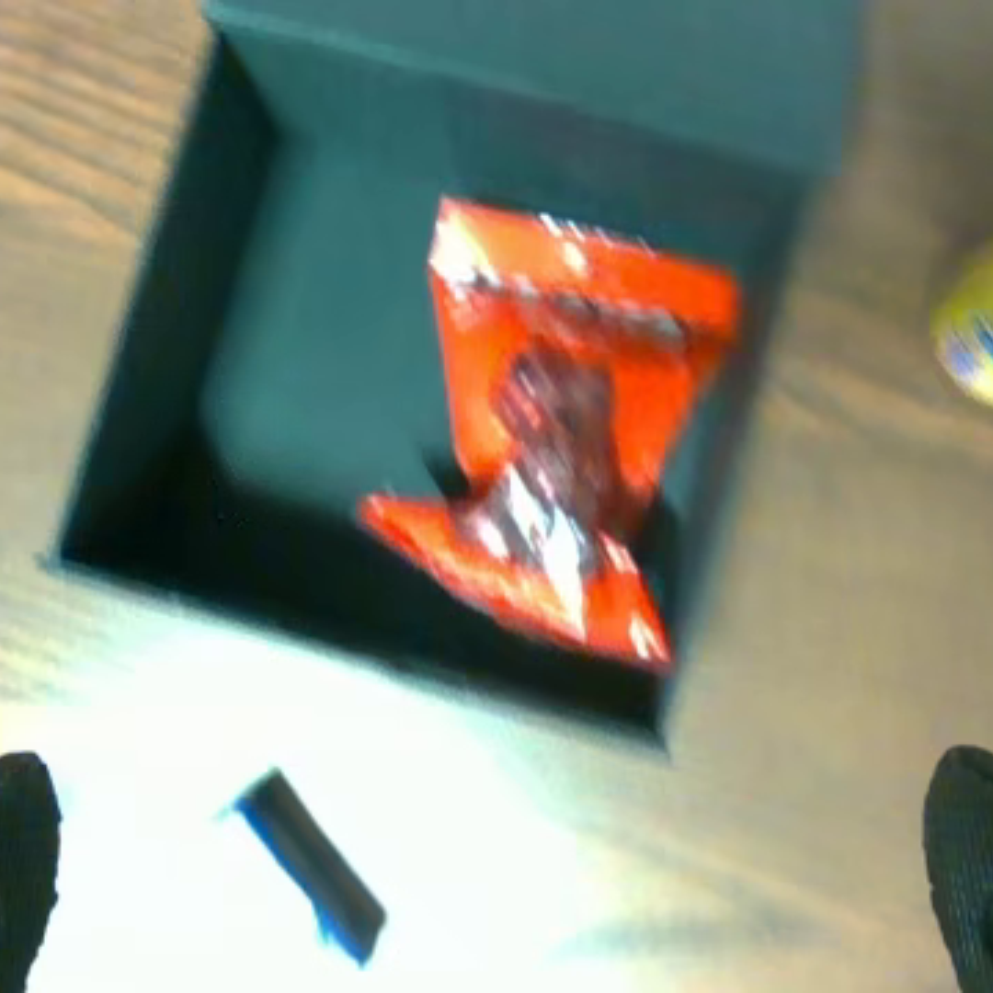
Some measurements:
In this photo, with respect to the container at [296, 307], does the red packet at [555, 431] appear left or right?
=> right
Would a 18 in forward shift leave the gripper's fingertips short of the red packet at [555, 431]?
=> no
Would the gripper's fingertips be short of the container at [296, 307] after a 20 in push forward?
=> no
